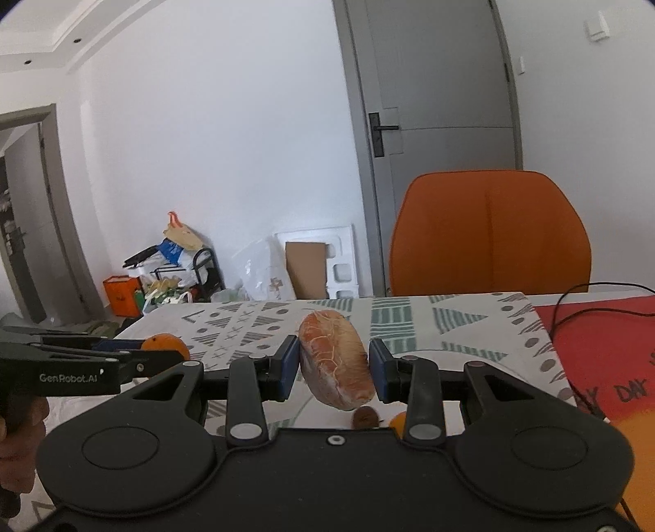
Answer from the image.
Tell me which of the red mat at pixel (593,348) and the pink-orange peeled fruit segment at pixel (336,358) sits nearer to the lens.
pink-orange peeled fruit segment
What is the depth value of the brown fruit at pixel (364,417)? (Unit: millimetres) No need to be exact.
236
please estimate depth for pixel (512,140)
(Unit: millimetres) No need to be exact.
1310
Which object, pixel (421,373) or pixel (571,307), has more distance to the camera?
pixel (571,307)
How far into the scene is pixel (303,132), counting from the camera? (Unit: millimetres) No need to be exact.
1528
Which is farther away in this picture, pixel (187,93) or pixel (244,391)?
pixel (187,93)
